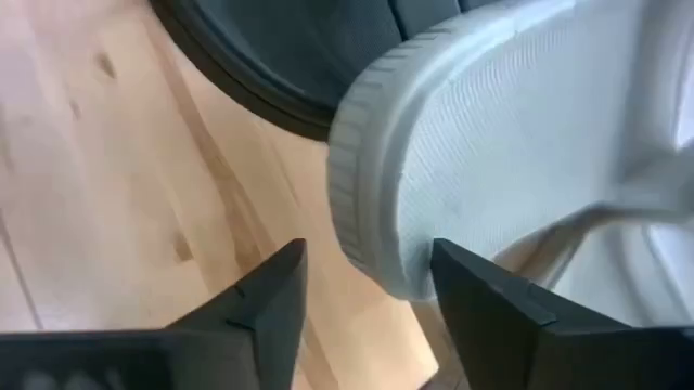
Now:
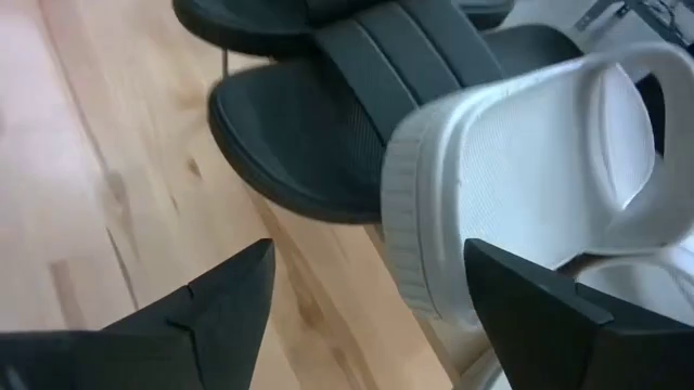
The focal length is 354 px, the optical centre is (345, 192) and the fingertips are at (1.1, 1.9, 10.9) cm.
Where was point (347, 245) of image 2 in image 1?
[299, 188]
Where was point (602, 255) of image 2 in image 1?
[619, 210]
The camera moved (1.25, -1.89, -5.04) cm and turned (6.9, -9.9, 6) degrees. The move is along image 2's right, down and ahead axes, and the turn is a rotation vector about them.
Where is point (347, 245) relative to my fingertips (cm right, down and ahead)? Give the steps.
Same point in image 1: (299, 188)
Lens distortion: small
Corrected for the turn = (299, 188) rotated by (-6.9, 9.9, -6) degrees = (362, 232)
Disparity in x = 362 - 347 = 15 px
Pixels from centre = 362 - 345 = 17 px
Depth = (focal length * move right - pixels from centre * move ahead) / disparity = (354 * 1.25 - 17 * (-5.04)) / 15 = (442.5 - (-85.68)) / 15 = 528.18 / 15 = 35.2 cm
Right of the camera = (x - centre x) * depth / focal length = (347 - 345) * 35.2 / 354 = 0.2 cm
Down from the camera = (y - centre y) * depth / focal length = (245 - 192) * 35.2 / 354 = 5.3 cm
From the fingertips = (right, down, depth) - fingertips = (0.2, 5.3, 35.2) - (1.1, 1.9, 10.9) = (-0.9, 3.4, 24.3) cm
If I closed now, would that point be between the fingertips? no
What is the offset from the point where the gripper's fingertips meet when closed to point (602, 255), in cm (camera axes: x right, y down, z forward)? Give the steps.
Same point in image 1: (619, 210)
Lens distortion: small
Corrected for the turn = (619, 210) rotated by (-6.9, 9.9, -6) degrees = (740, 222)
Disparity in x = 740 - 602 = 138 px
Pixels from centre = 740 - 345 = 395 px
Depth = (focal length * move right - pixels from centre * move ahead) / disparity = (354 * 1.25 - 395 * (-5.04)) / 138 = (442.5 - (-1990.8)) / 138 = 2433.3 / 138 = 17.6 cm
Right of the camera ~ 13.0 cm
Down from the camera ~ 3.1 cm
From the fingertips = (right, down, depth) - fingertips = (13.0, 3.1, 17.6) - (1.1, 1.9, 10.9) = (11.9, 1.2, 6.7) cm
If I closed now, would that point be between the fingertips? no
